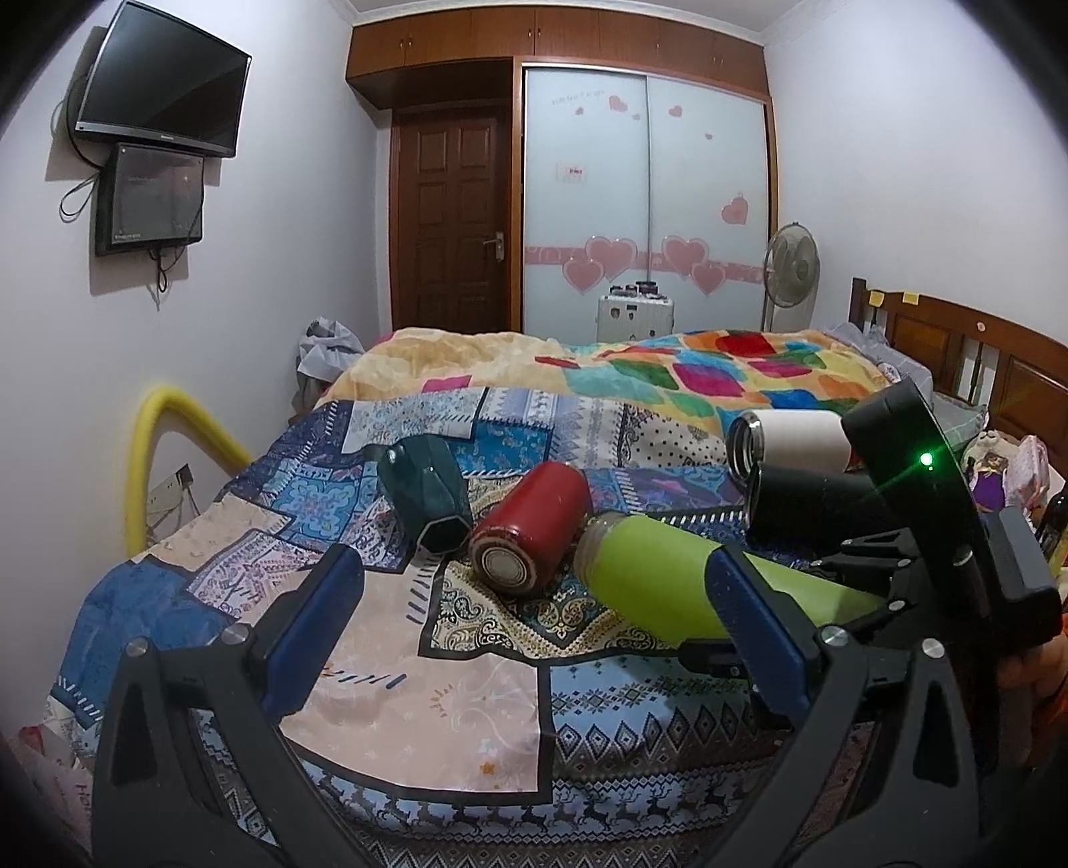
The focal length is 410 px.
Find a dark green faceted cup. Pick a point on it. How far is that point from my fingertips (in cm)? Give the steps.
Where the fingertips would meet: at (533, 537), depth ≈ 13.1 cm
Dark green faceted cup: at (428, 495), depth ≈ 29.8 cm
Forward = object depth − fingertip depth = 29.8 − 13.1 = 16.7 cm
Right of the fingertips ≈ -7.9 cm
Down from the fingertips ≈ 1.4 cm
Distance = √(forward² + right² + down²) = √(16.7² + (-7.9)² + 1.4²) = 18.5 cm
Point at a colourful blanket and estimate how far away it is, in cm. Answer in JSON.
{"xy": [701, 374], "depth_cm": 86.6}
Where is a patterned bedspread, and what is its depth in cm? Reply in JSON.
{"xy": [414, 682], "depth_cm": 18.9}
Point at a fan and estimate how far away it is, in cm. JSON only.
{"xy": [791, 268], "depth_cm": 151.9}
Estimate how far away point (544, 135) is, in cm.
177.3
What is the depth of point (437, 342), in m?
0.901
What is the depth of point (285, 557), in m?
0.413
